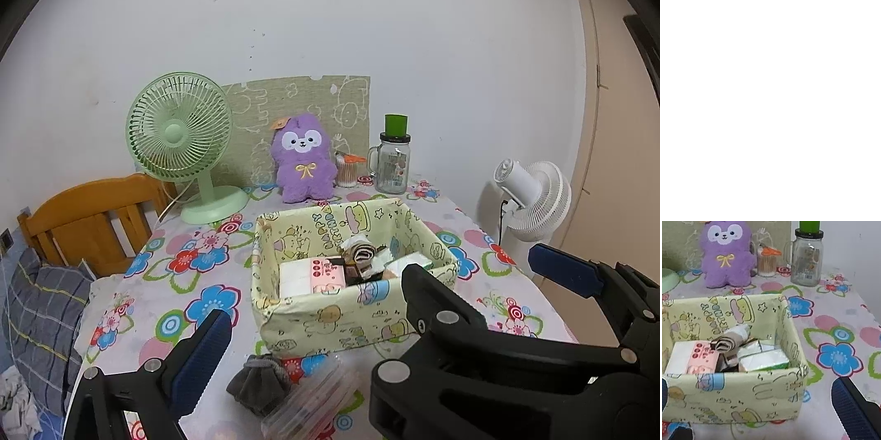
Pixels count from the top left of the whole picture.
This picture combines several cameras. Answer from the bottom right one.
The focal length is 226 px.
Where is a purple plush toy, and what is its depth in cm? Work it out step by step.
Position in the image: (727, 250)
Edges: (702, 249), (749, 246)
Apparent size = √((749 − 702)² + (249 − 246)²) = 47 px
Real size ≈ 12.1 cm
Distance from the camera = focal length × real size ÷ apparent size = 226 × 12.1 ÷ 47 = 58.2 cm
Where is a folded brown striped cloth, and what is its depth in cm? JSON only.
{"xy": [731, 341], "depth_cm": 25.4}
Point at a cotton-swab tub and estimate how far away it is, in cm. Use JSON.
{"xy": [767, 263], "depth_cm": 59.4}
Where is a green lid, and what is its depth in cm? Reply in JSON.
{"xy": [810, 222], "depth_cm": 48.0}
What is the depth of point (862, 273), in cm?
68.5
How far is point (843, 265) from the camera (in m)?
0.674
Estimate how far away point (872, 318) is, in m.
0.438
